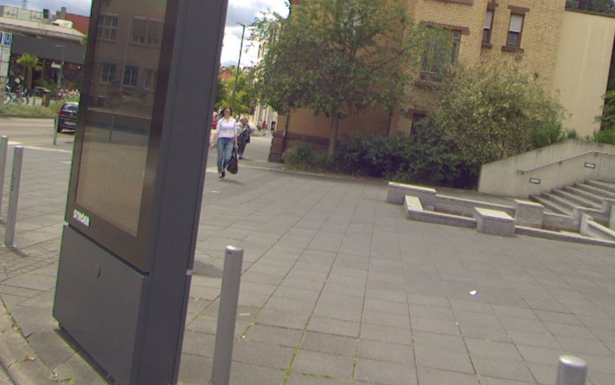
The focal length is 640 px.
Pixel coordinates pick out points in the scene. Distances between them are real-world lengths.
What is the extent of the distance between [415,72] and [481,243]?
36.6 feet

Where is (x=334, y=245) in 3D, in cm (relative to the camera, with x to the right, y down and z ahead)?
(38, 67, 859)

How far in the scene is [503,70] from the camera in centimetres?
2089

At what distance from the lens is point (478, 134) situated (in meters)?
20.8

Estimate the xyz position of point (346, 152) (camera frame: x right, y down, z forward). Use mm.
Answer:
(1390, -1342, 22165)

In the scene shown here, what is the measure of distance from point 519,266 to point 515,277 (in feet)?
2.72

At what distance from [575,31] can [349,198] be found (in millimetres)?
17289

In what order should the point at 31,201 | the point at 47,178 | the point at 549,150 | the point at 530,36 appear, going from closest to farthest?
the point at 31,201
the point at 47,178
the point at 549,150
the point at 530,36

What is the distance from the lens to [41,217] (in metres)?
8.21

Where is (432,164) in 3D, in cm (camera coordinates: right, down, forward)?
(413, -90, 2074)

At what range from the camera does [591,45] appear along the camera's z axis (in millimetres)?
26784

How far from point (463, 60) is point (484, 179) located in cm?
566

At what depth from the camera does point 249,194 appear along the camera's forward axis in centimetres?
1352

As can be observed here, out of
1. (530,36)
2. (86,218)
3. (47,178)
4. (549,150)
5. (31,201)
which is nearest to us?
(86,218)

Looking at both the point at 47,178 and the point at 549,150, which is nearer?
the point at 47,178

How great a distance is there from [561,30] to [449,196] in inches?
454

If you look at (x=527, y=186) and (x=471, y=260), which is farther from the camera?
(x=527, y=186)

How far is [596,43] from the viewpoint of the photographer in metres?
26.8

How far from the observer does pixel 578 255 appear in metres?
10.2

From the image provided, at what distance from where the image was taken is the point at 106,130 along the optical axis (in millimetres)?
25414

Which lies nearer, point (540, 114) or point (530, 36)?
point (540, 114)

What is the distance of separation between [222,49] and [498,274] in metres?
5.62

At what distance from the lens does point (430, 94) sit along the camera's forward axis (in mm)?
24385
